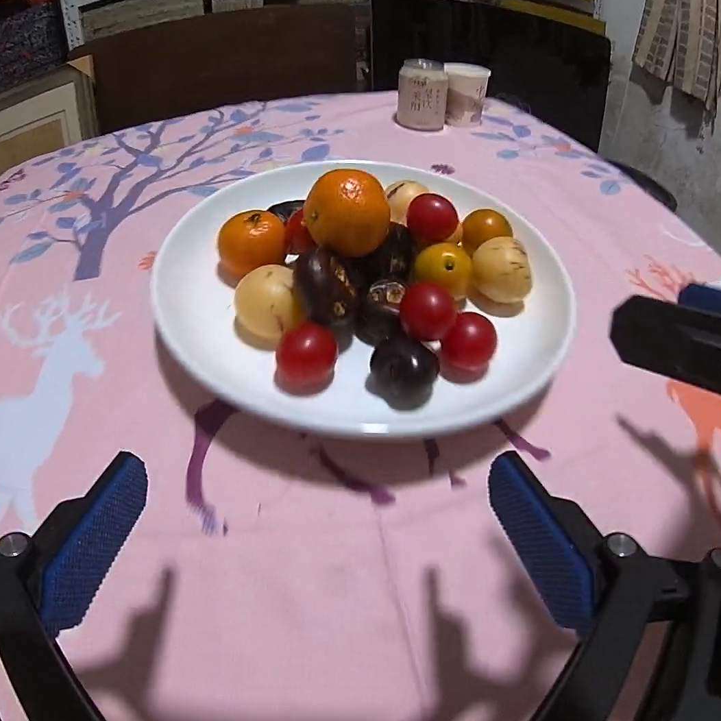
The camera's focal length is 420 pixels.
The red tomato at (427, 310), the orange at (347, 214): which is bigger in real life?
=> orange
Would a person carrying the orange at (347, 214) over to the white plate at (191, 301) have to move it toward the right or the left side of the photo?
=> left
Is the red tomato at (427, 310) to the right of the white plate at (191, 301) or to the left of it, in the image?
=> right
